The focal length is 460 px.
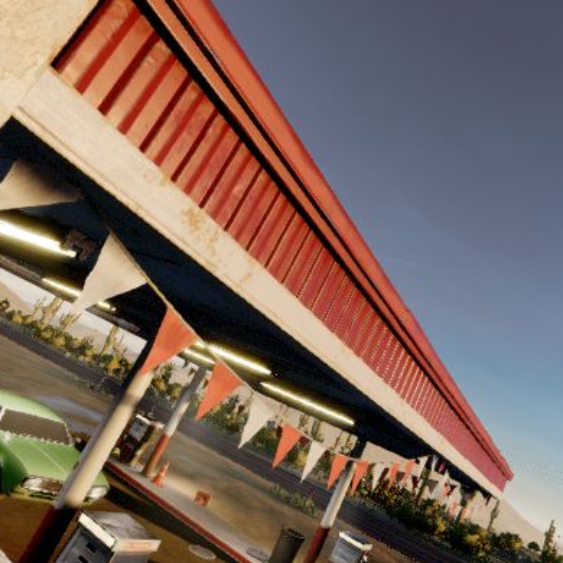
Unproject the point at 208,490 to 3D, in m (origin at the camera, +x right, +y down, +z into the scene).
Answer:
(-2.58, 7.67, 16.91)

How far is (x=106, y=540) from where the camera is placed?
4.97 meters

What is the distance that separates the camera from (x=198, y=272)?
7.78ft

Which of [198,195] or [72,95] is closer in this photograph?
[72,95]

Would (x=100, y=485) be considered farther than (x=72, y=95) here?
Yes

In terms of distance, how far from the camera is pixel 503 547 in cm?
3992

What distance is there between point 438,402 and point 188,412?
4285 centimetres

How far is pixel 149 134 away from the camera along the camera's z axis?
1.92 meters

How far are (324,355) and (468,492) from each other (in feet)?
36.1

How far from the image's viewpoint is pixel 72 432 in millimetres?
17641

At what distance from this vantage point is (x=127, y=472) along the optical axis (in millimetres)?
14286

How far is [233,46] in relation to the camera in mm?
1998

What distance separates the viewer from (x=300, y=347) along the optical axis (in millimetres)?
3027

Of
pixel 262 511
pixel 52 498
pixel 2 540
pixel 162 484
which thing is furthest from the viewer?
pixel 262 511

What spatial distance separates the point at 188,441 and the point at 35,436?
17.3m

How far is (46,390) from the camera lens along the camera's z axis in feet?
80.7

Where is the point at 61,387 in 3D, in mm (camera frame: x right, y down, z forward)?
(-12009, 6055, 27562)

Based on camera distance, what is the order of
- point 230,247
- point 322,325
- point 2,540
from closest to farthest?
1. point 230,247
2. point 322,325
3. point 2,540

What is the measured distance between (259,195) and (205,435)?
33393 mm

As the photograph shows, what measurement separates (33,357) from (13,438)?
30.3 meters

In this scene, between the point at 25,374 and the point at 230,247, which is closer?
the point at 230,247

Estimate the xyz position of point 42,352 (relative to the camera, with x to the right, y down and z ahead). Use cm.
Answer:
(-2050, 651, 4389)

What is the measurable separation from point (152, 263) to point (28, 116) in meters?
2.98
